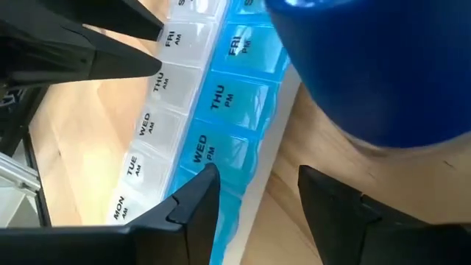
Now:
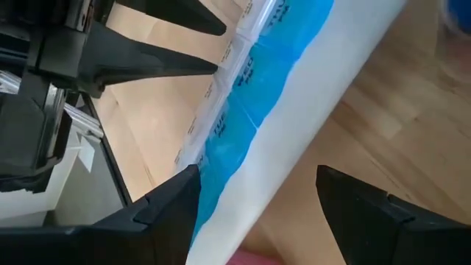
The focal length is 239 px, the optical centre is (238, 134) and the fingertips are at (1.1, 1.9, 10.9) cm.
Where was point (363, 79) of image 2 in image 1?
[285, 145]
